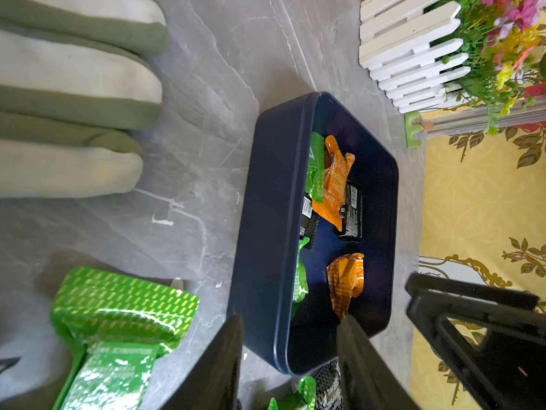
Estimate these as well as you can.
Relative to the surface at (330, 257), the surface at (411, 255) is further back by ten inches.
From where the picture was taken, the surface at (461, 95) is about fourteen inches away.
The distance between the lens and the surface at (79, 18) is four inches.
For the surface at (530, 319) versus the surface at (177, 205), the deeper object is the surface at (177, 205).
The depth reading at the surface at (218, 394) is three inches.
